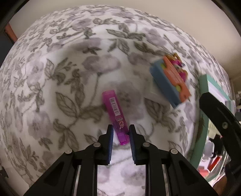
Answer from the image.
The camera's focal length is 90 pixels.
Q: What's the physical length of the purple marker seen at (x=115, y=116)?
A: about 7.4 cm
Q: From this photo, how wide is the purple marker seen at (x=115, y=116)?
A: about 1.7 cm
